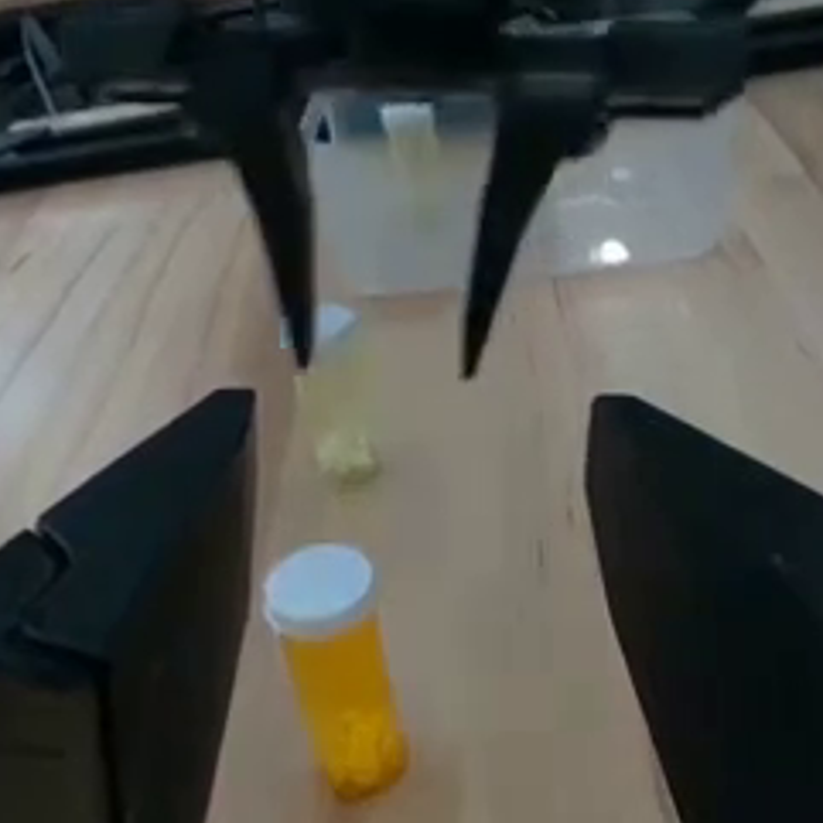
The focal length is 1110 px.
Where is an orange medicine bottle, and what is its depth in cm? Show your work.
Pixel: (322, 612)
Edges: (291, 680), (385, 662)
Size in pixels = √((385 − 291)² + (680 − 662)²) = 96 px
True size ≈ 2.3 cm
Distance from the camera = focal length × true size ÷ size in pixels = 1110 × 2.3 ÷ 96 = 26.6 cm
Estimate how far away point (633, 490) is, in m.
0.094
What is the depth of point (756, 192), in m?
0.558
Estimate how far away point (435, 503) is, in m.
0.382
